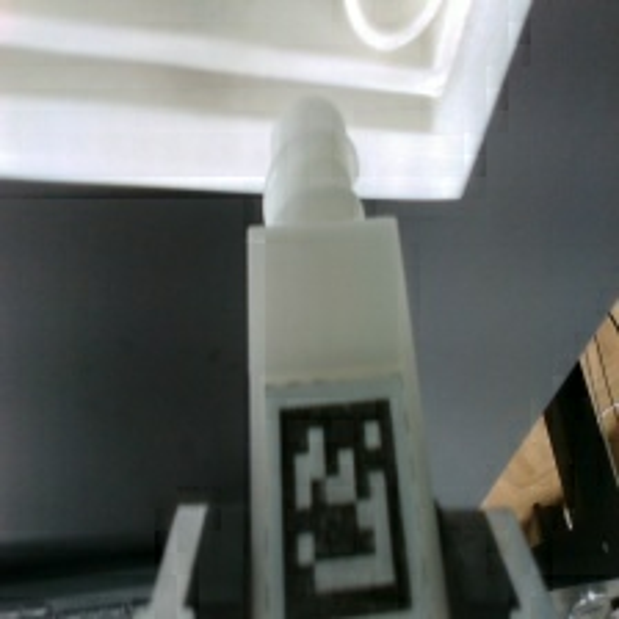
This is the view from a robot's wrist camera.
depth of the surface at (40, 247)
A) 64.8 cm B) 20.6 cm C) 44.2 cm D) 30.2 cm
B
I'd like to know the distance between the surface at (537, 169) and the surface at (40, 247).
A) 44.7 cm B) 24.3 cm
B
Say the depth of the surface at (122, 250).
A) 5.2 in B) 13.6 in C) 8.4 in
C
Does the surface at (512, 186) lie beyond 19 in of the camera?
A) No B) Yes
A
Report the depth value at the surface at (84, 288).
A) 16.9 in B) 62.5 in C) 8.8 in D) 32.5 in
C
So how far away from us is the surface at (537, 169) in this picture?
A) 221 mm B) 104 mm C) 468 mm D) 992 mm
A
